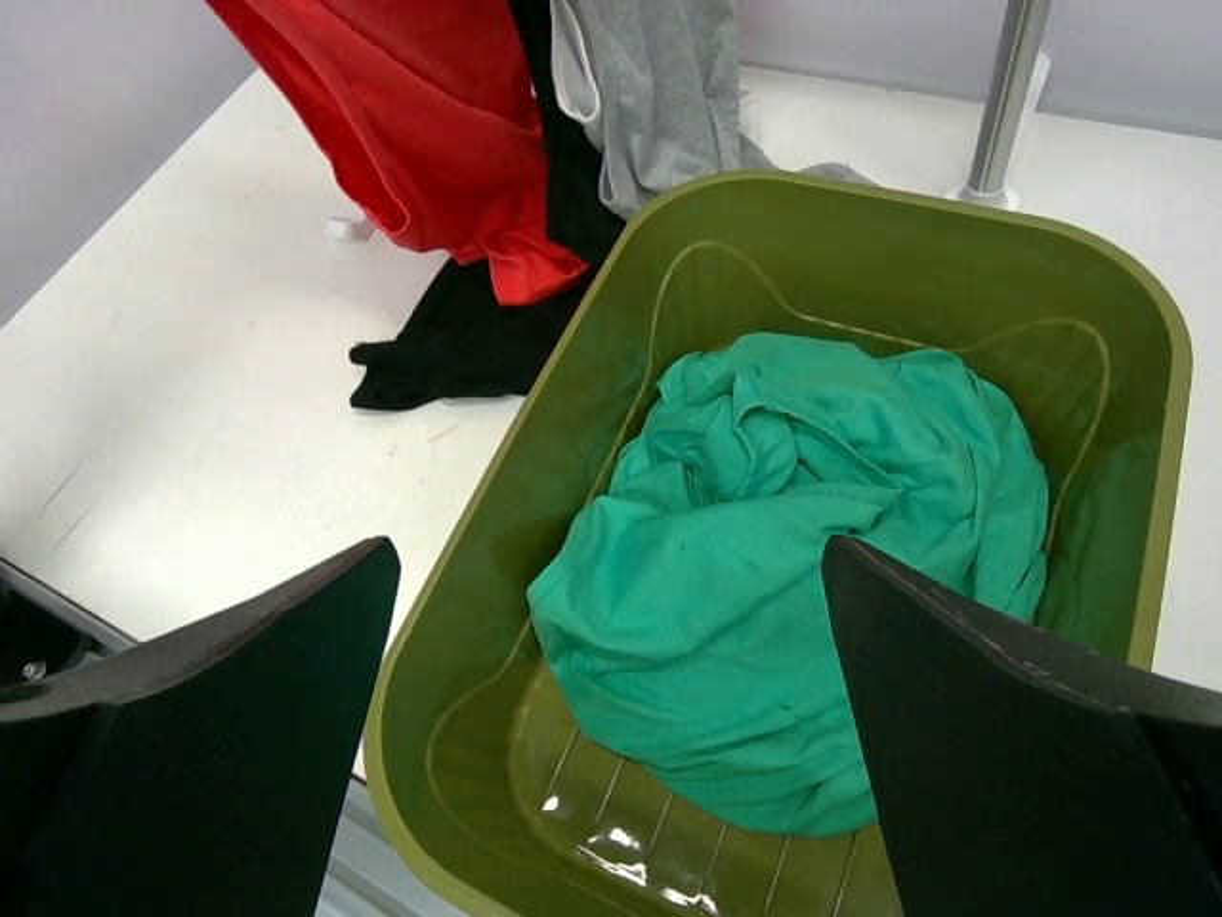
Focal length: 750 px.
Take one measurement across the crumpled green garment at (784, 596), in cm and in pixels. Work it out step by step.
Physical span ≈ 28.7 cm
Endpoints: (666, 786), (939, 350)
Span in the image = sqrt((939 - 666)^2 + (786 - 350)^2) = 514 px
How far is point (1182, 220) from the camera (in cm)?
56.2
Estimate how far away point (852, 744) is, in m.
0.372
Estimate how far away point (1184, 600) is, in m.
0.433
